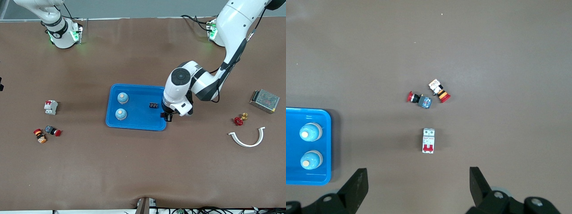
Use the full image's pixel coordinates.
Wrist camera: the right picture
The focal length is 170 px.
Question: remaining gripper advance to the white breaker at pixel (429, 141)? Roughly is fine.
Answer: Still 0.37 m.

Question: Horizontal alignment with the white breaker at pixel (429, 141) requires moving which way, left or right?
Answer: Should be right.

